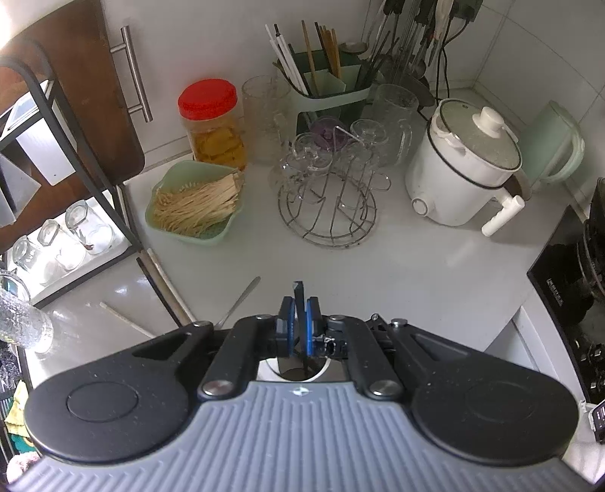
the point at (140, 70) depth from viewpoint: 313 mm.
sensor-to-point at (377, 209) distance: 495 mm.
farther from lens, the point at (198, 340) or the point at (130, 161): The point at (130, 161).
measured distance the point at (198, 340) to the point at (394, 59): 626 mm.
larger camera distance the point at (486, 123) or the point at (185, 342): The point at (486, 123).
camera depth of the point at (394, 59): 492 mm.
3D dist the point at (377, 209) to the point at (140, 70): 459 mm.
